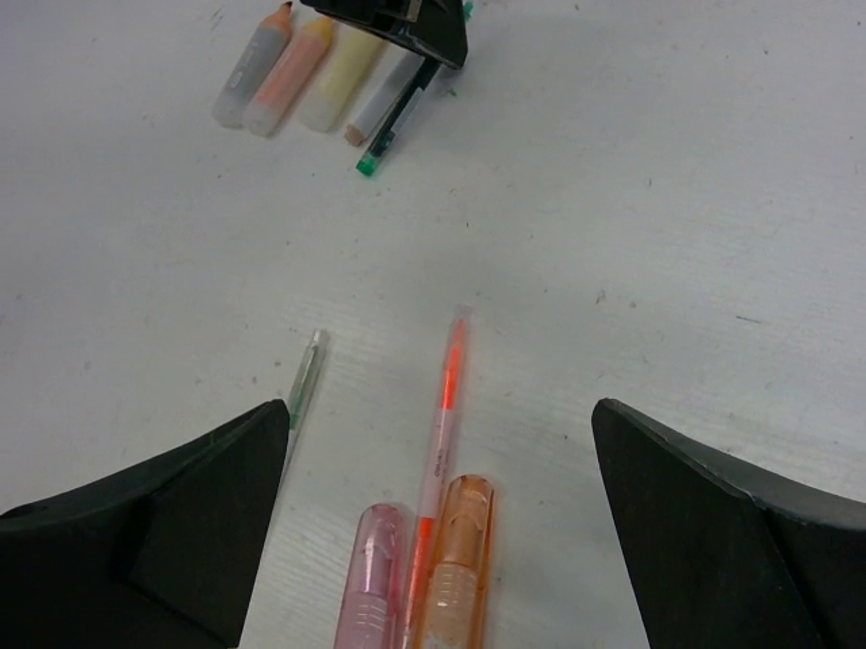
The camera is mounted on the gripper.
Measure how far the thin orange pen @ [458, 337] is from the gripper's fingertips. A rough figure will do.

I estimate 4 in.

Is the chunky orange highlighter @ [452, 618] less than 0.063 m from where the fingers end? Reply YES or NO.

NO.

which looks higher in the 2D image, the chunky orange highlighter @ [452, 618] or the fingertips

In the 2D image, the fingertips appear higher than the chunky orange highlighter @ [452, 618].

